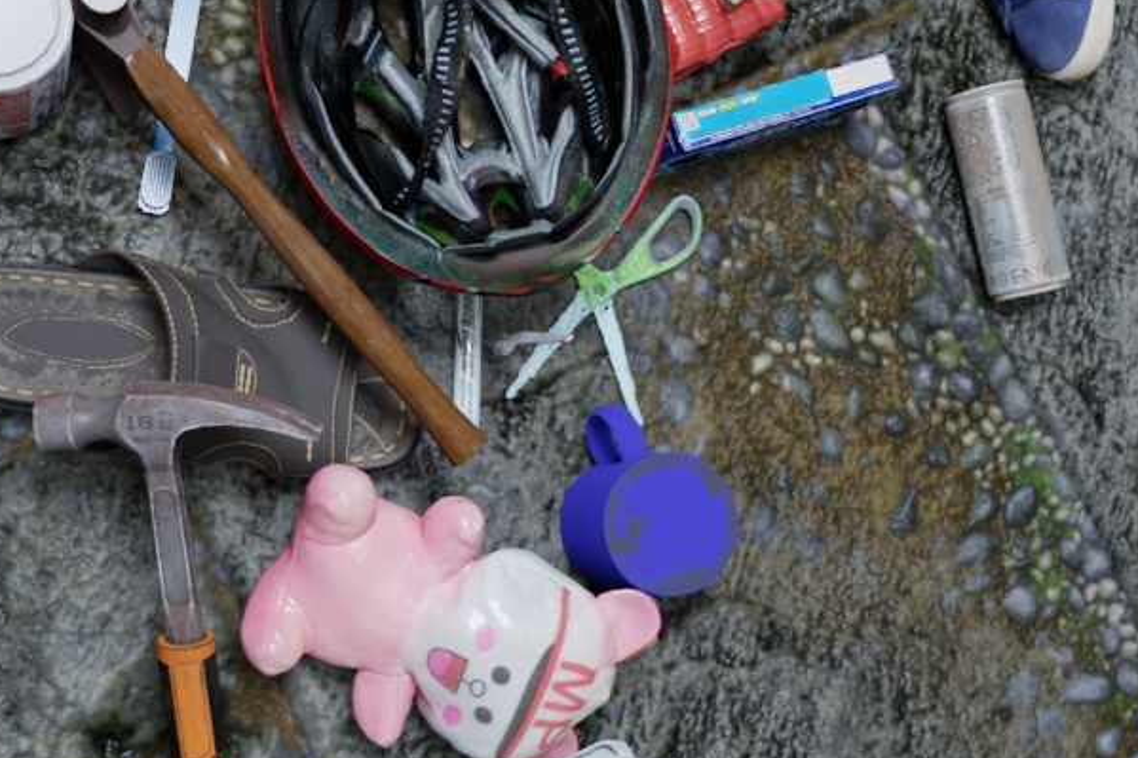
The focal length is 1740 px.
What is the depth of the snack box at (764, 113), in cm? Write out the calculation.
Edges: (665, 144), (896, 75)
Actual span ≈ 14.6 cm
Span in pixels = √((896 - 665)² + (144 - 75)²) = 241 px
Distance from the camera = focal length · actual span / span in pixels = 1740 · 14.6 / 241 = 105.4 cm
